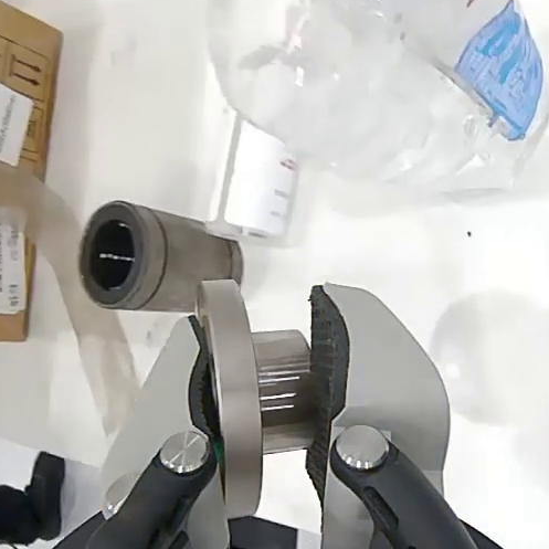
How broad is the dark metal cylinder at (x=150, y=259)?
47 mm

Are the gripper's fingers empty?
No, they are gripping a metal part.

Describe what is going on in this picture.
A two-fingered gripper with grey fingers and dark textured pads is holding a flanged metal part above a white surface. Another hollow metal cylinder lies nearby, with a white package, clear plastic bags and part of a brown cardboard box around it. Something black shows at the lower left edge.

What's the physical length of the dark metal cylinder at (x=150, y=259)?
80 mm

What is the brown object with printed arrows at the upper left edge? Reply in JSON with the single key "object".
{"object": "cardboard box"}

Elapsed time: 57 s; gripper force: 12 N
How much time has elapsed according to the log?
57 s

